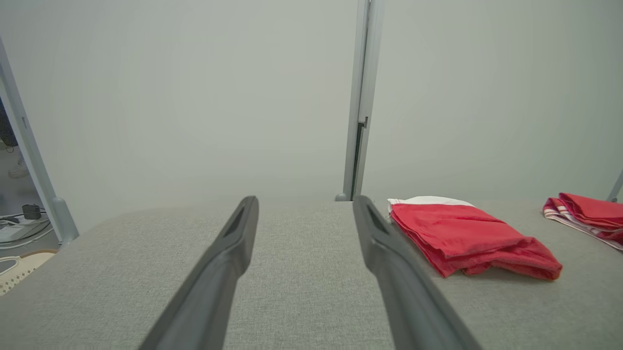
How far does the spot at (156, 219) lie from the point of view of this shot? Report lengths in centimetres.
Approximately 43.0 centimetres.
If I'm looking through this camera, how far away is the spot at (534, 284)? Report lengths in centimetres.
Roughly 27.9 centimetres from the viewpoint.
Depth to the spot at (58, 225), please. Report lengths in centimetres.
80.8 centimetres.
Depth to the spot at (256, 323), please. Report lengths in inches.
It's roughly 9.2 inches from the lens.
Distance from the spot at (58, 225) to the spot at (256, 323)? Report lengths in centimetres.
~102.3 centimetres
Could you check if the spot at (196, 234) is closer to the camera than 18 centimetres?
no
